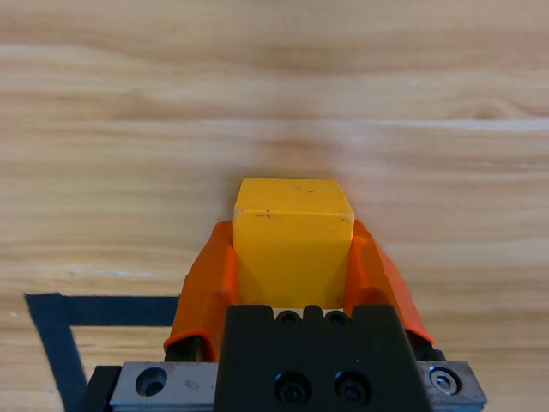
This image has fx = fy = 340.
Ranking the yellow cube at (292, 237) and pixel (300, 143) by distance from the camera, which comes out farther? Pixel (300, 143).
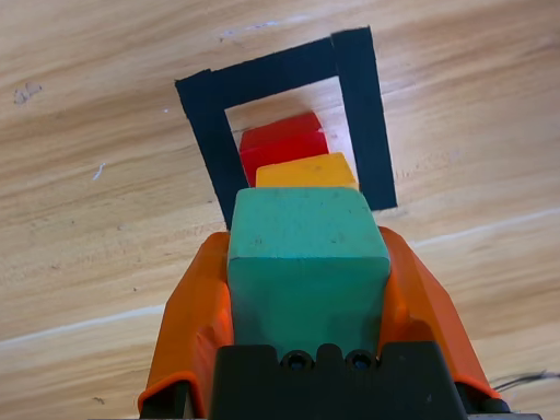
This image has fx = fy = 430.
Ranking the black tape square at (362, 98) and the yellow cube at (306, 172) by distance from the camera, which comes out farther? The black tape square.
